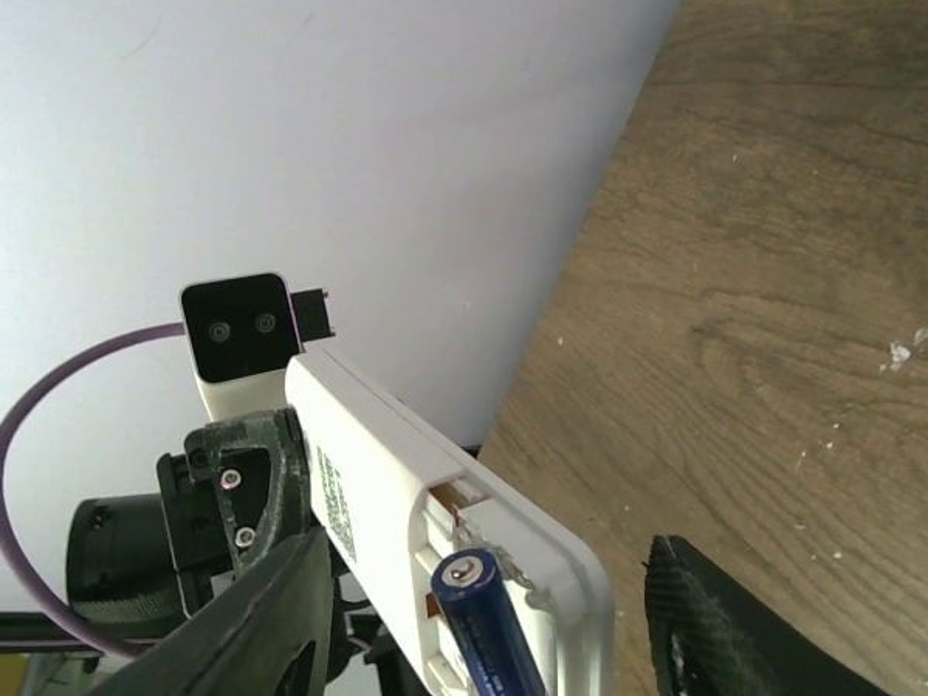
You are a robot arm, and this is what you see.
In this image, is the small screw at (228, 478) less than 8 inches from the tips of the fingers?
Yes
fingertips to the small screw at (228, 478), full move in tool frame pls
3.8 inches to the left / 2.3 inches down / 4.0 inches forward
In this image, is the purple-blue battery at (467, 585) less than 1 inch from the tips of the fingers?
Yes
